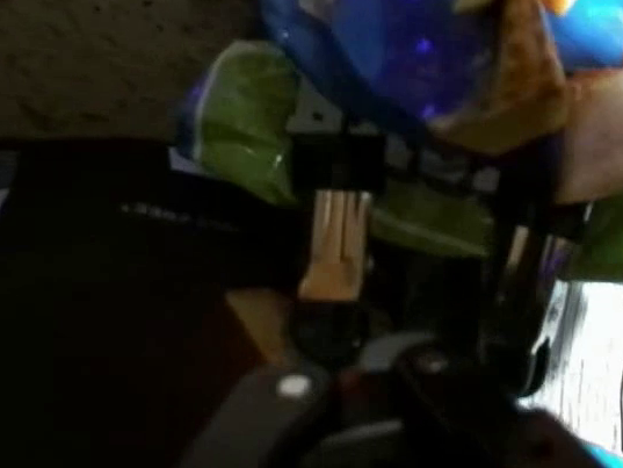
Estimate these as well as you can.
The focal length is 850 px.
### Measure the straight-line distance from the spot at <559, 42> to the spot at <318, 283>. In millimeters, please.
My estimate is 80 mm.

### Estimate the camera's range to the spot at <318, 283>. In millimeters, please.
That's 208 mm.

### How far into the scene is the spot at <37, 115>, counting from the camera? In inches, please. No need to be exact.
Somewhere near 10 in.

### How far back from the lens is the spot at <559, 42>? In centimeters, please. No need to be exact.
It's about 18 cm away.

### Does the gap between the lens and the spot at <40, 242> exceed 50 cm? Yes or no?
No

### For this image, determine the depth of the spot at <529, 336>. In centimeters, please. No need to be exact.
Looks like 20 cm.

